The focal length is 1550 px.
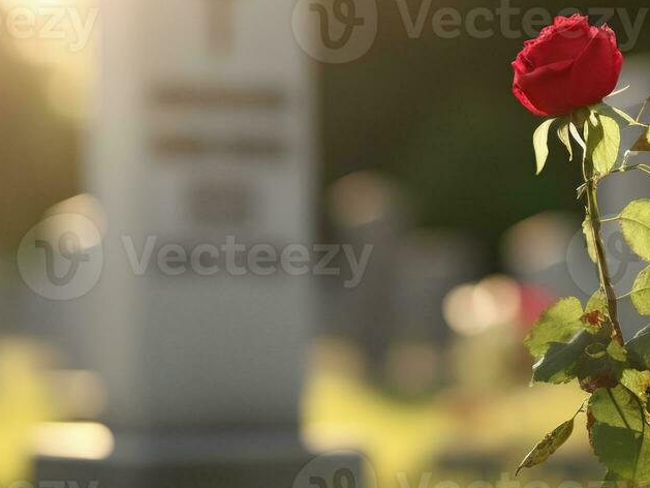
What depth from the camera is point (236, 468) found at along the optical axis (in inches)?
287

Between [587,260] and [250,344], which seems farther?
[587,260]

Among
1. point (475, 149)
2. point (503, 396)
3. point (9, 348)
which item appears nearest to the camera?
point (503, 396)

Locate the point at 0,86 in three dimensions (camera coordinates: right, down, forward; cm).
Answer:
(-680, -330, 3314)

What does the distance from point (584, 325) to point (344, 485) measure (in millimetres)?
5183

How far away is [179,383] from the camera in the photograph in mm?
7770

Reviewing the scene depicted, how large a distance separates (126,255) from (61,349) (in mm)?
11058

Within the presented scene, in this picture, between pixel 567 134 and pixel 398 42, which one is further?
pixel 398 42

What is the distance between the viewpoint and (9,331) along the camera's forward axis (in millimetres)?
19946

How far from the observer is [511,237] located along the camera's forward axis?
2446cm

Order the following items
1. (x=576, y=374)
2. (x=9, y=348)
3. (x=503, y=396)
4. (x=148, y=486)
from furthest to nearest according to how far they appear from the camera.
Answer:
(x=9, y=348), (x=503, y=396), (x=148, y=486), (x=576, y=374)

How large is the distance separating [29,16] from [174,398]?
2.25 meters

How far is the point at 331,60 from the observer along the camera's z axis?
28.4m

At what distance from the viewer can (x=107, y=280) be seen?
7.95m

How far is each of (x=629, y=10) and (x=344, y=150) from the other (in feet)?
22.2

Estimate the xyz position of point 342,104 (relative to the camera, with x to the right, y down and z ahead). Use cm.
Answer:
(33, -254, 2848)

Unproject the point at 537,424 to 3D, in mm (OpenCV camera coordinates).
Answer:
(1422, 1205, 10300)

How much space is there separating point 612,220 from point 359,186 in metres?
20.4

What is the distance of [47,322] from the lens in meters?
19.7

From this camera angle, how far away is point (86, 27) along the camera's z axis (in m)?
8.59

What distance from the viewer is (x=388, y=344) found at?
19.0 m

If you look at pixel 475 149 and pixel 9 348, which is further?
pixel 475 149

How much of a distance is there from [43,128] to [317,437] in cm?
2546
